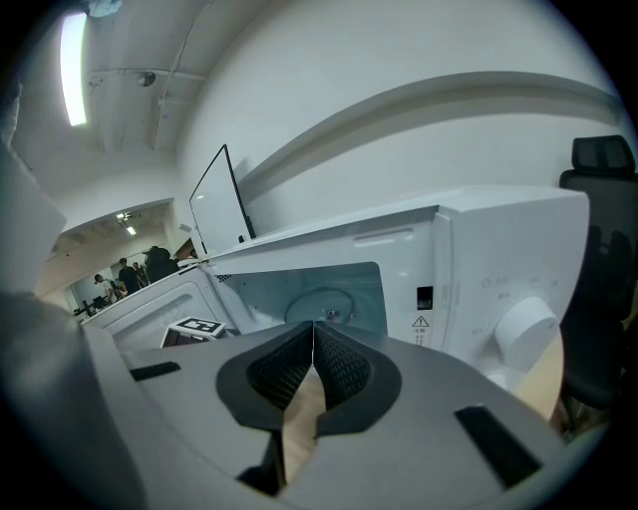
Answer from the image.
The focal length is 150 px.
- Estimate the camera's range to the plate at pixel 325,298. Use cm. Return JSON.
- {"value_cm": 40.6}
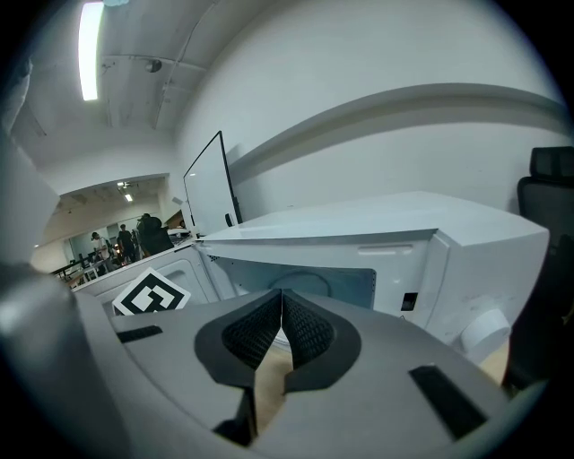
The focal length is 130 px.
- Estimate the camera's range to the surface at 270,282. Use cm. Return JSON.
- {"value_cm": 41.2}
